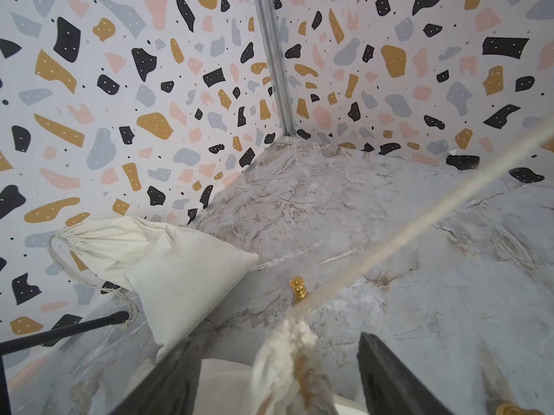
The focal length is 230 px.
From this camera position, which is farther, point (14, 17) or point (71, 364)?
point (71, 364)

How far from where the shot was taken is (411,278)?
0.328 meters

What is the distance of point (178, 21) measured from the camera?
1.383ft

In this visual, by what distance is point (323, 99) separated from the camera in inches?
23.01

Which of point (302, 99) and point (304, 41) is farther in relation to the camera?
point (302, 99)

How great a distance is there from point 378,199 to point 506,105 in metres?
0.248

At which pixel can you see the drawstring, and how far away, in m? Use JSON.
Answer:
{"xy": [419, 222], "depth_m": 0.383}

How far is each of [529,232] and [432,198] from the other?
0.420ft

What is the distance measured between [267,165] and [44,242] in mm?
431

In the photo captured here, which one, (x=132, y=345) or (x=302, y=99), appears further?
(x=302, y=99)

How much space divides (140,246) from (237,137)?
331mm

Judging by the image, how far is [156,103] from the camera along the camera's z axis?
0.428 meters

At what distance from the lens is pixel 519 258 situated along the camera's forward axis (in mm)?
312

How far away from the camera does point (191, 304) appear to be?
1.047 ft

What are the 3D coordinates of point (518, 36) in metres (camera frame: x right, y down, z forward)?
(0.352, -0.234, 0.345)

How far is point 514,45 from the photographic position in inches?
13.88

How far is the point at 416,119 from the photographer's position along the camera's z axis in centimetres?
48.7

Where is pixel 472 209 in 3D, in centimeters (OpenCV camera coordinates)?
(31.9, 0.4, 37.5)
